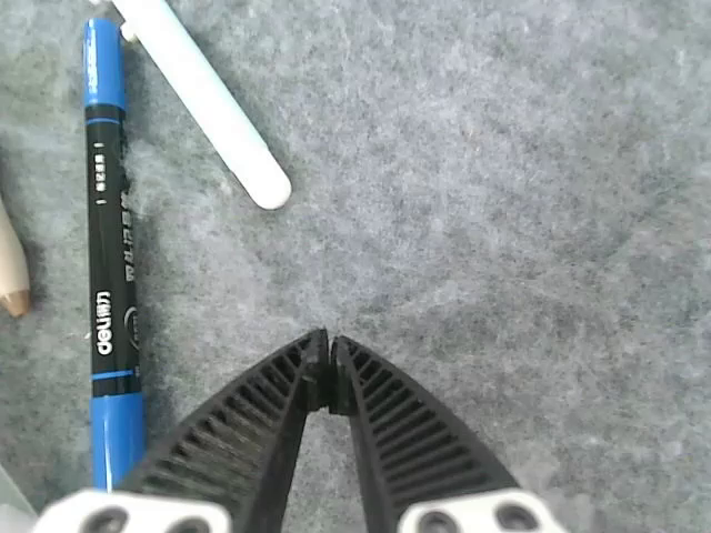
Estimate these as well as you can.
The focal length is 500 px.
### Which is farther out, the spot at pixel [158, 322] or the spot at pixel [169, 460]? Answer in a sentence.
Comparing the spot at pixel [169, 460] and the spot at pixel [158, 322], the more distant object is the spot at pixel [158, 322].

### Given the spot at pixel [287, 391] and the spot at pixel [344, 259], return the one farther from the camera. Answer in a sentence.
Of the spot at pixel [287, 391] and the spot at pixel [344, 259], the more distant from the viewpoint is the spot at pixel [344, 259].

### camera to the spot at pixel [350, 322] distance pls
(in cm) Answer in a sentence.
The range from the camera to the spot at pixel [350, 322] is 15.5 centimetres.

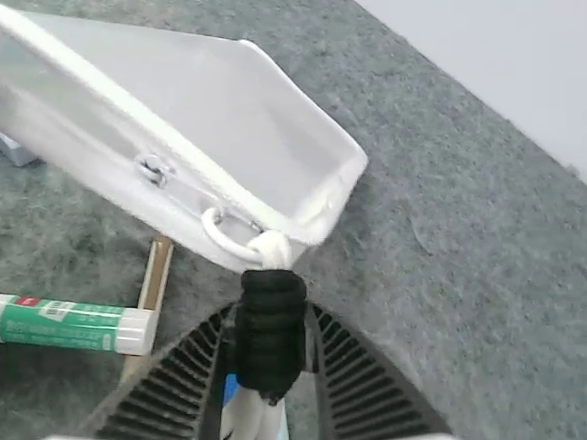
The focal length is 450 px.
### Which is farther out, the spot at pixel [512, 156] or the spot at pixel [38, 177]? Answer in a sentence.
Comparing the spot at pixel [38, 177] and the spot at pixel [512, 156], the more distant object is the spot at pixel [512, 156].

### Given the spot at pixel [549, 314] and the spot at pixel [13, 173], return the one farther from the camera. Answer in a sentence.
Of the spot at pixel [549, 314] and the spot at pixel [13, 173], the more distant from the viewpoint is the spot at pixel [549, 314].

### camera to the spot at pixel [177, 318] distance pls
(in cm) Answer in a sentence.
The range from the camera to the spot at pixel [177, 318] is 22.9 centimetres.

